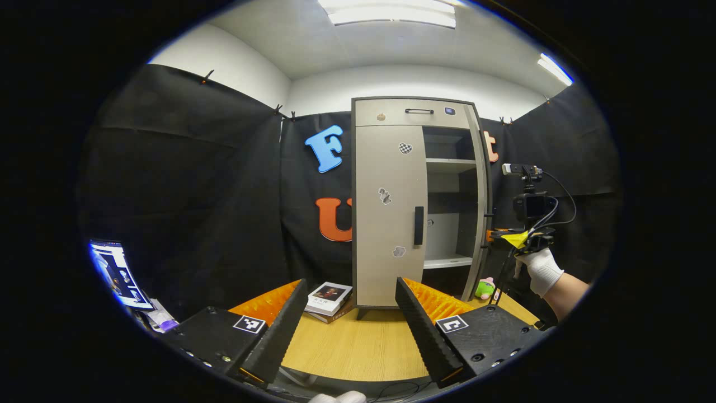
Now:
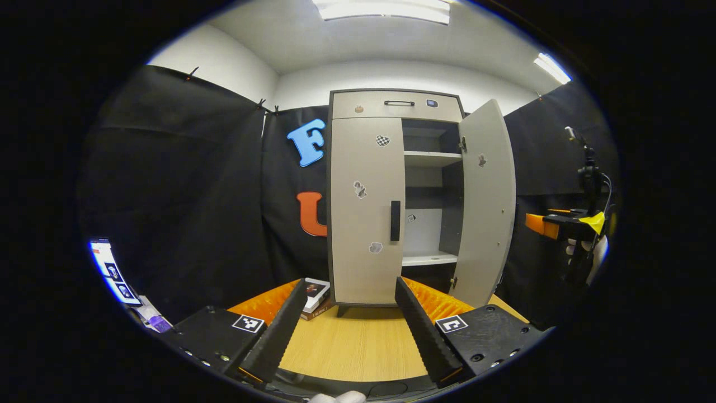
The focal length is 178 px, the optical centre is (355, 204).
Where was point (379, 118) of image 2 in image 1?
[401, 126]
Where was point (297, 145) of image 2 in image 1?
[315, 151]
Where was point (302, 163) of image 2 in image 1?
[321, 169]
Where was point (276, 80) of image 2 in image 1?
[289, 85]
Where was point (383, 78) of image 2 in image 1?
[396, 83]
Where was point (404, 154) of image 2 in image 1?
[425, 161]
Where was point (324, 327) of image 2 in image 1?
[344, 329]
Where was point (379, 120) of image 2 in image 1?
[401, 128]
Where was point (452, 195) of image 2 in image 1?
[468, 200]
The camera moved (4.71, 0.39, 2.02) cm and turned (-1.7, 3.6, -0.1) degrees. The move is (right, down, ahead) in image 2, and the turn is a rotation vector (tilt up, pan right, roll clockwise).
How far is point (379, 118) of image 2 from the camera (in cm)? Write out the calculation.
Match in image 1: (401, 126)
Lens distortion: too large to triangulate
Estimated depth ≈ 57.6 cm
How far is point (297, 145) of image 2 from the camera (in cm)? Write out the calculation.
Match in image 1: (315, 151)
Lens distortion: too large to triangulate
Estimated depth ≈ 108.6 cm
